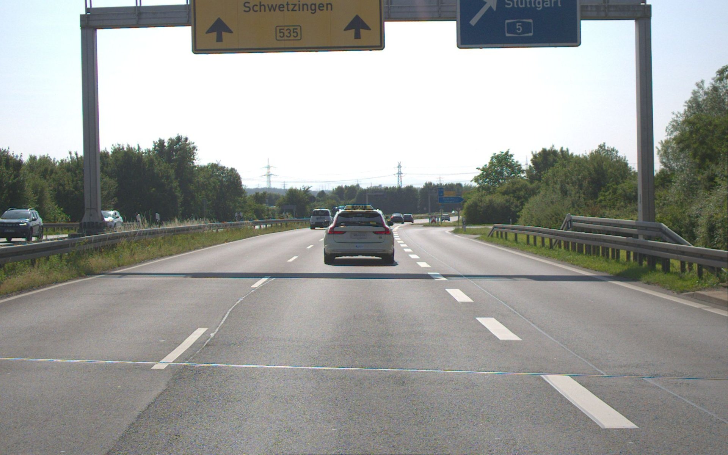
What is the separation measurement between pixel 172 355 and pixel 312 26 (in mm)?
22894

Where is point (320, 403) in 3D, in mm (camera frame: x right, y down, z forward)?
(-319, 1384, 10043)

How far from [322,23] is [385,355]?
2296 centimetres

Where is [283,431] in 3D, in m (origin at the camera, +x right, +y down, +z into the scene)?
(-0.53, 1.41, 8.86)

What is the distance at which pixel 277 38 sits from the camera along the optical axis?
35.3m

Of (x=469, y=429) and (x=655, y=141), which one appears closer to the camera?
(x=469, y=429)

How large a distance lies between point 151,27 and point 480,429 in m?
28.4

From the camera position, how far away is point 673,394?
1066 centimetres

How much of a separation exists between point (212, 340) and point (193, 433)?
20.3 ft

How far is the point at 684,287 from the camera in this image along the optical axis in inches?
948

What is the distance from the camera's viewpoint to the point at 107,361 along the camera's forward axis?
12.7 m

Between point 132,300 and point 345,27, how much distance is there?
54.3 feet

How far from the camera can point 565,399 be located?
10.3 m

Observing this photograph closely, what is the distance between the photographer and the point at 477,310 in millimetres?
19017

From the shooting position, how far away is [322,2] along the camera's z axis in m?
35.3

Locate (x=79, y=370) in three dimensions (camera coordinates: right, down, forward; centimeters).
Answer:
(-264, 136, 1213)

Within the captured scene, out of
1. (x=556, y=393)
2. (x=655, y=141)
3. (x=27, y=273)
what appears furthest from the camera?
(x=655, y=141)

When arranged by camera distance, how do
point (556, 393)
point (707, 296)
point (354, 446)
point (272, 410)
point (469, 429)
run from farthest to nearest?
point (707, 296), point (556, 393), point (272, 410), point (469, 429), point (354, 446)

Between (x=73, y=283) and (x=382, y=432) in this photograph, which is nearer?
(x=382, y=432)

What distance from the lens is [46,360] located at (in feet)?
41.7

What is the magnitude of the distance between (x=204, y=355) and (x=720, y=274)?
14328 millimetres

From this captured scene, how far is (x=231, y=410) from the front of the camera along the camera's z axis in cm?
965
